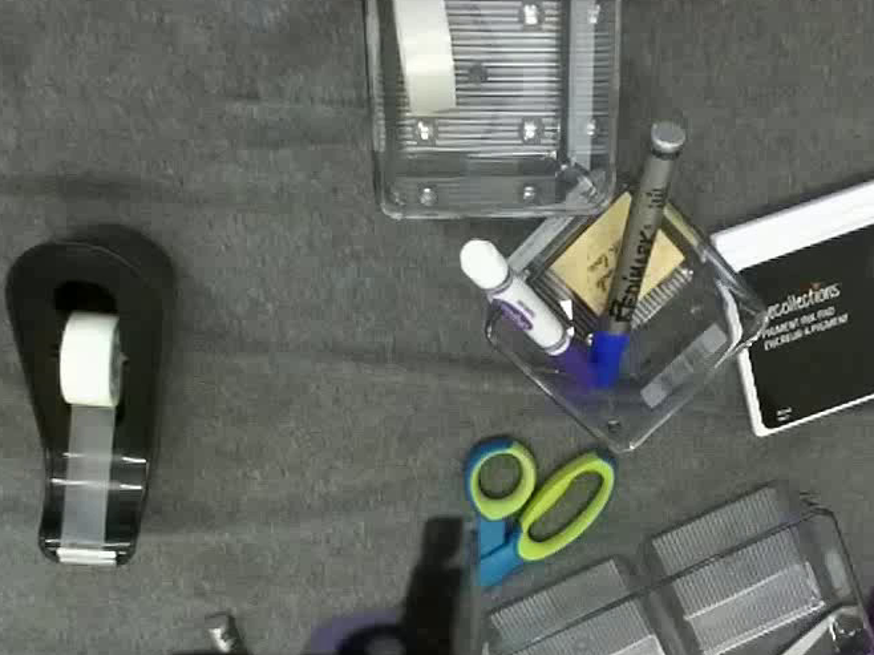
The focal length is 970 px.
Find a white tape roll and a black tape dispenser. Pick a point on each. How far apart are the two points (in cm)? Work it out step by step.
White tape roll: at (90, 356), depth ≈ 43.4 cm
Black tape dispenser: at (90, 290), depth ≈ 45.3 cm
Difference across the image ≈ 3.4 cm
Depth difference = 45.3 - 43.4 = 1.9 cm
Straight-line distance = √(difference across the image² + depth difference²) = √(3.4² + 1.9²) = 3.9 cm
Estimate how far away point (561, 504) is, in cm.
57.7
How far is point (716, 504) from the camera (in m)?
0.600
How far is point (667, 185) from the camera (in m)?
0.464
